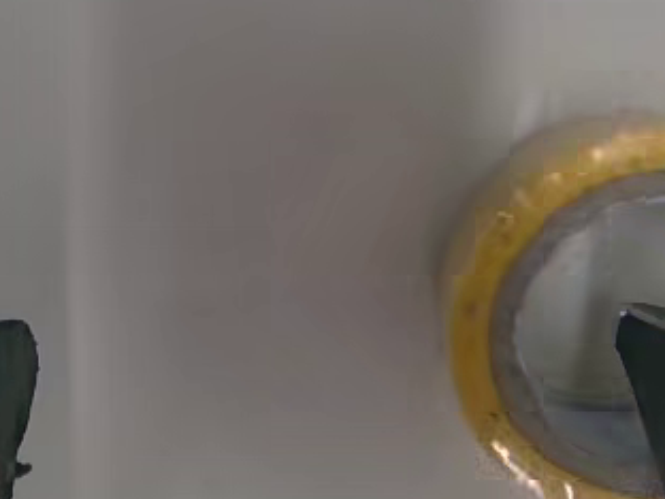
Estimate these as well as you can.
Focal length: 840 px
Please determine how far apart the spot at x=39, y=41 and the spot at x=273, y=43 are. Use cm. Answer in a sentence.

The segment joining the spot at x=39, y=41 and the spot at x=273, y=43 has a length of 2.8 cm.

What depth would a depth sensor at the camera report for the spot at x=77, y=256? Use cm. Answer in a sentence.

From the lens, the spot at x=77, y=256 is about 10.4 cm away.

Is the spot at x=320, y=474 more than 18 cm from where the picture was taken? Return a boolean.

false

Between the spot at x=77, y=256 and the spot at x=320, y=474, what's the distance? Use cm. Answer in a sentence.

The direct distance between the spot at x=77, y=256 and the spot at x=320, y=474 works out to 4.1 cm.

